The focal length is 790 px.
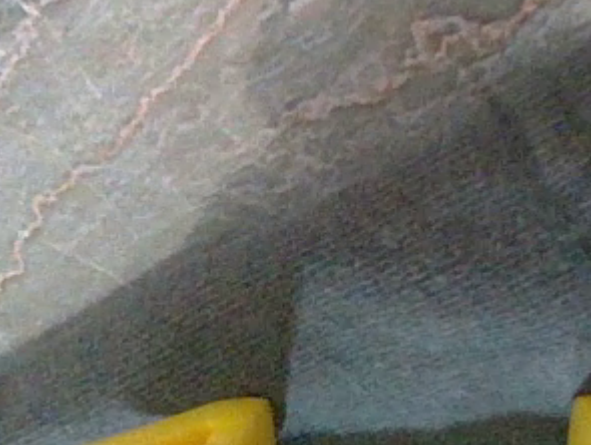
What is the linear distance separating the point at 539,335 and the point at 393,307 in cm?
1.9

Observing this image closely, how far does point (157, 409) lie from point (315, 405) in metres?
0.021

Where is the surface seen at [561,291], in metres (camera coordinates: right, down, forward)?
(0.033, 0.009, 0.095)

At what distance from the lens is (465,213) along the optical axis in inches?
3.71

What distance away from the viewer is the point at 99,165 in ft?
0.332

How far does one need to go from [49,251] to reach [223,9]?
0.038m

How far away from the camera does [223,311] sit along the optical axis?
10.4 centimetres

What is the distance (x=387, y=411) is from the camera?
4.08 inches

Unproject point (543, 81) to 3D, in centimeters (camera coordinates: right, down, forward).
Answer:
(2.9, -1.6, 8.8)

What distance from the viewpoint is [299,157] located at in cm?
9.6

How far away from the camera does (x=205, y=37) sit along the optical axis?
3.70 inches

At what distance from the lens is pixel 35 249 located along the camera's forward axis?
106 millimetres

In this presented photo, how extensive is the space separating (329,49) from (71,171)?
0.118 feet

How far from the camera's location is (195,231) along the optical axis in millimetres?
101

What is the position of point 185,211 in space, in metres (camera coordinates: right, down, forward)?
(-0.013, -0.002, 0.101)

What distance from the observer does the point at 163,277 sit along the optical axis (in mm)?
104
